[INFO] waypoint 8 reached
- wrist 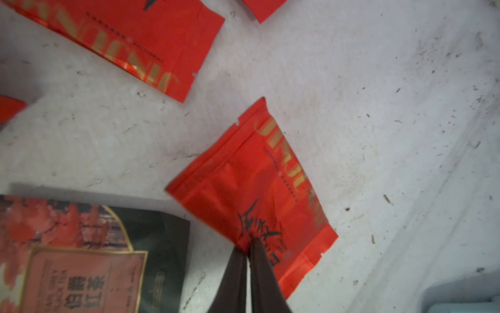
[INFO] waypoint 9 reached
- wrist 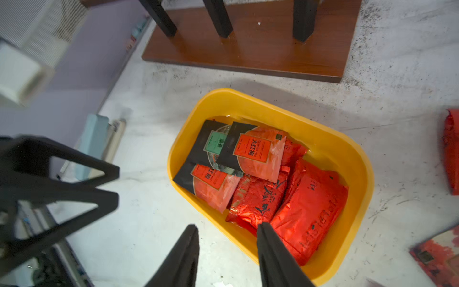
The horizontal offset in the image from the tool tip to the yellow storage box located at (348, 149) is 136 millimetres right.
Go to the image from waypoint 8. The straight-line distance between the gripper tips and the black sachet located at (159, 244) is 49 millimetres.
